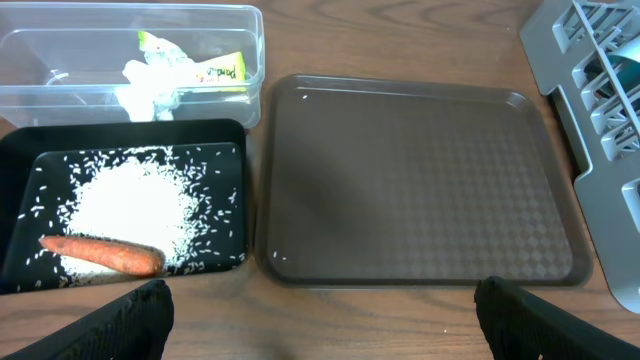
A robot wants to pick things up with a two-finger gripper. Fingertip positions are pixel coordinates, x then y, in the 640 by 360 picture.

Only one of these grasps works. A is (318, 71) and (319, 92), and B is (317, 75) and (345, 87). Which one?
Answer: A

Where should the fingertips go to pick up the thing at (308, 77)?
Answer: [[311, 96], [317, 68]]

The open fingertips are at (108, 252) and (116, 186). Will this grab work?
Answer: No

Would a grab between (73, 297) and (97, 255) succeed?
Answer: No

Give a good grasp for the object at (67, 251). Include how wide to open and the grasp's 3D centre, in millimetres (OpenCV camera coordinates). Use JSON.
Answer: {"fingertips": [[91, 274], [113, 232]], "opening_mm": 47, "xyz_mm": [-238, 79, 349]}

